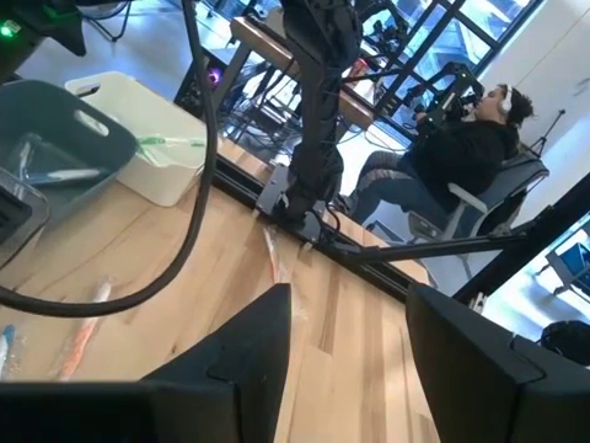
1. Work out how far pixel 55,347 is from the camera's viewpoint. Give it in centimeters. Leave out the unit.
35.9
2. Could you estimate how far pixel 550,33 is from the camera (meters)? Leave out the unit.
3.759
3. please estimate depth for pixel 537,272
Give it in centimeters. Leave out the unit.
438.7
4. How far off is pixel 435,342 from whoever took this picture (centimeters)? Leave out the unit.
8.4
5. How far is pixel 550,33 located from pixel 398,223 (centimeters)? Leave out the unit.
298.7
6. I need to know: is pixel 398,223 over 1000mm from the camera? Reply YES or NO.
YES
